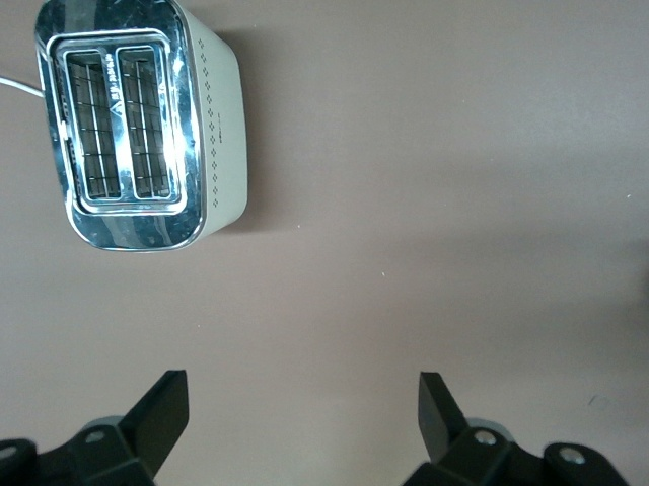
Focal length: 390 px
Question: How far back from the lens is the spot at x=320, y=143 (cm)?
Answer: 53.8 centimeters.

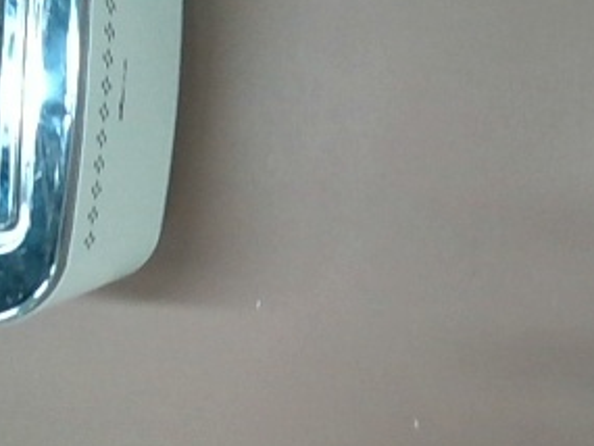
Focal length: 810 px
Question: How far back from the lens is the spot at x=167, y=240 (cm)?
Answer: 58.0 centimeters.

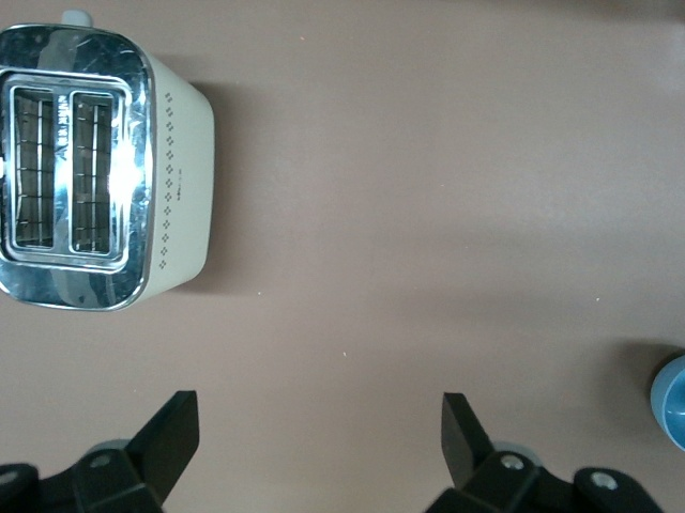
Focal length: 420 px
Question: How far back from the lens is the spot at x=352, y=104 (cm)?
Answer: 52.0 centimeters.

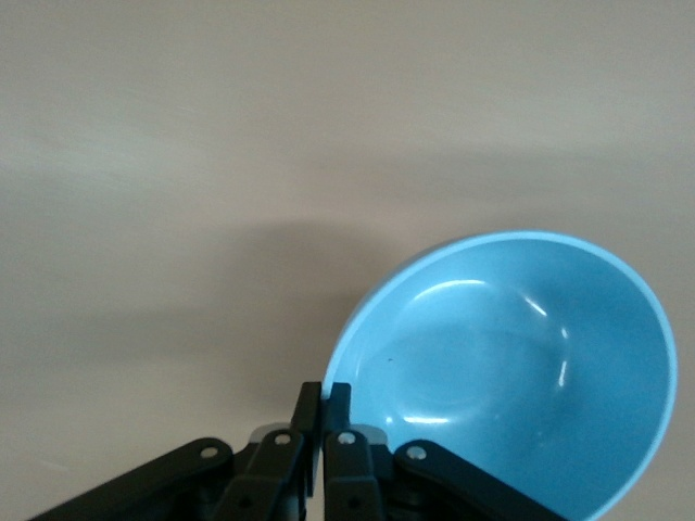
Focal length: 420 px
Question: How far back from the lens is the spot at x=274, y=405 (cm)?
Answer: 29.3 centimeters.

